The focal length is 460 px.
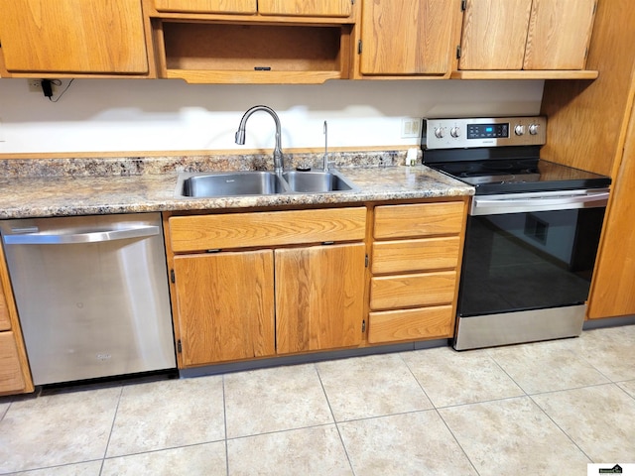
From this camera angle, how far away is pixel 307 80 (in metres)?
2.06

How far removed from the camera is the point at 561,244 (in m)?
2.23

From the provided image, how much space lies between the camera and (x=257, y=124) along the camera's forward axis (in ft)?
7.59

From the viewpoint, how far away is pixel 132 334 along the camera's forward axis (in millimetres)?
1930

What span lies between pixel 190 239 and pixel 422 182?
1066 millimetres

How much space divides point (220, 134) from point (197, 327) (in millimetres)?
966

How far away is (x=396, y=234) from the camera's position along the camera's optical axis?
2025 mm

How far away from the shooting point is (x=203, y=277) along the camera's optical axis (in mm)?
1882

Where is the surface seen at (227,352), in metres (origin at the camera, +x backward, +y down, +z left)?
(-2.03, 0.51, 0.40)

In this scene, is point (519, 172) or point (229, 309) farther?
point (519, 172)

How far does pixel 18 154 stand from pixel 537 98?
8.87 feet

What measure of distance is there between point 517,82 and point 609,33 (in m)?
0.50

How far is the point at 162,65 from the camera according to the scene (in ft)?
6.27

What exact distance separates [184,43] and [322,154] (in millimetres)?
839

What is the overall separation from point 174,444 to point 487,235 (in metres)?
1.58

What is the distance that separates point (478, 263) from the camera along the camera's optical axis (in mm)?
2135

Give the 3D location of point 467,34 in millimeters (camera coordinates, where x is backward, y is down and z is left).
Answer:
(-2051, -918, -677)

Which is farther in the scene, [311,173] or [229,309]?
[311,173]

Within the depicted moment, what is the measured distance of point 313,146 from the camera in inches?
94.3

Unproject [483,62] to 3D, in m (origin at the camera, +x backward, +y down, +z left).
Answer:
(-2.10, -0.81, -0.77)
